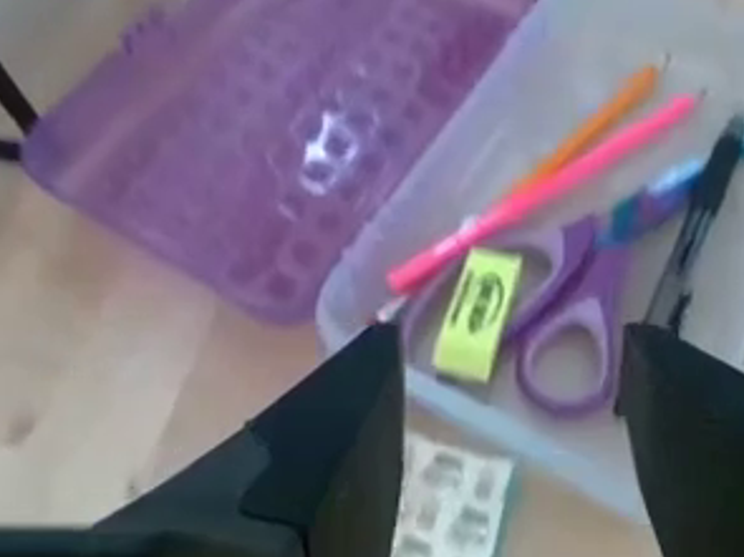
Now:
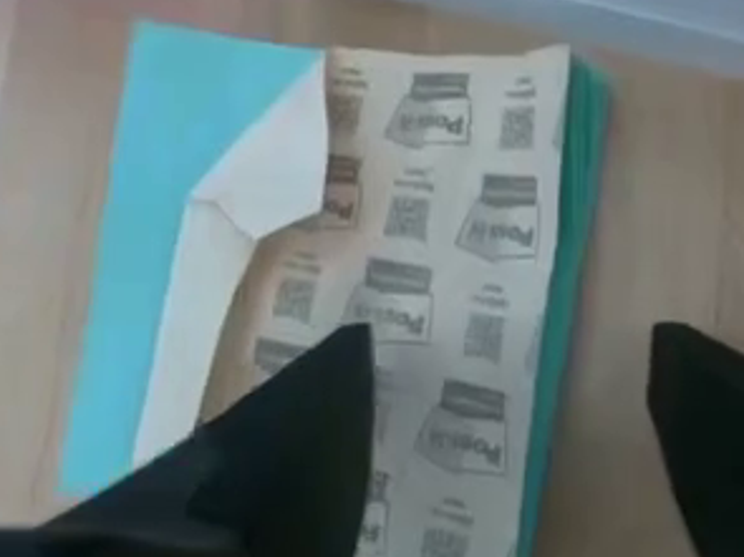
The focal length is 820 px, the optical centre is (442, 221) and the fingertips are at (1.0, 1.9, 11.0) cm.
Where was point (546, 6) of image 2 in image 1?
[508, 444]
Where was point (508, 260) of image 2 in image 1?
[469, 550]
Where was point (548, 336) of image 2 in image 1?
out of view
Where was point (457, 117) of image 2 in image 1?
[455, 478]
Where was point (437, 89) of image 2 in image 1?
[447, 462]
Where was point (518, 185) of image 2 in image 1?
[480, 515]
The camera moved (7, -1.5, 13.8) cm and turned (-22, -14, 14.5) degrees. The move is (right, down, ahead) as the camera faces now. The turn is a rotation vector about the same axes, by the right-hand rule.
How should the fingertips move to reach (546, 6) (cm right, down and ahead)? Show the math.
In image 1: (508, 444)
Lens distortion: small
Corrected for the turn = (508, 444) rotated by (22, 14, -14.5) degrees = (730, 78)
Parallax in x = 730 − 546 = 184 px
Pixels from centre = 730 − 442 = 288 px
Depth = (focal length × move right − pixels from centre × move ahead) / parallax = (820 × 7 − 288 × 13.8) / 184 = (5740 − 3974.4) / 184 = 1765.6 / 184 = 9.6 cm
Right of the camera = (x − centre x) × depth / focal length = (546 − 442) × 9.6 / 820 = 1.2 cm
Down from the camera = (y − centre y) × depth / focal length = (6 − 221) × 9.6 / 820 = -2.5 cm
From the fingertips = (right, down, depth) − fingertips = (1.2, -2.5, 9.6) − (1.0, 1.9, 11.0) = (0.2, -4.4, -1.4) cm
Is that point where the fingertips would close? no
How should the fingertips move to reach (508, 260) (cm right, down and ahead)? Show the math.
In image 1: (469, 550)
Lens distortion: small
Corrected for the turn = (469, 550) rotated by (22, 14, -14.5) degrees = (708, 186)
Parallax in x = 708 − 508 = 200 px
Pixels from centre = 708 − 442 = 266 px
Depth = (focal length × move right − pixels from centre × move ahead) / parallax = (820 × 7 − 266 × 13.8) / 200 = (5740 − 3670.8) / 200 = 2069.2 / 200 = 10.3 cm
Right of the camera = (x − centre x) × depth / focal length = (508 − 442) × 10.3 / 820 = 0.8 cm
Down from the camera = (y − centre y) × depth / focal length = (260 − 221) × 10.3 / 820 = 0.5 cm
From the fingertips = (right, down, depth) − fingertips = (0.8, 0.5, 10.3) − (1.0, 1.9, 11.0) = (-0.2, -1.4, -0.7) cm
Is that point where the fingertips would close? maybe
